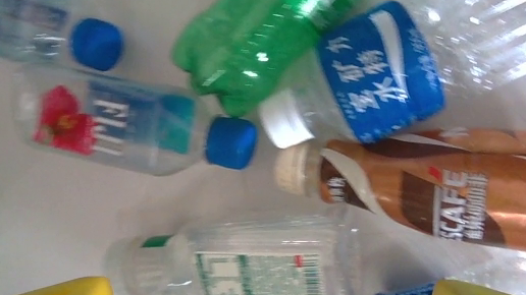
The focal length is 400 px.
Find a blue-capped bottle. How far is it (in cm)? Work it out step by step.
Location: (124, 124)
Edges: (124, 168), (140, 84)
Span in pixels = sqrt((140 - 124)**2 + (168 - 84)**2) = 86 px
Physical span ~ 5.1 cm
Distance = focal length * physical span / span in pixels = 400 * 5.1 / 86 = 23.7 cm
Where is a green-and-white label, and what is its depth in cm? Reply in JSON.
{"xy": [233, 278], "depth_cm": 21.2}
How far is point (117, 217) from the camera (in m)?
0.30
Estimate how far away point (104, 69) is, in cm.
26.6
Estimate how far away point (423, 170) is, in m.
0.19
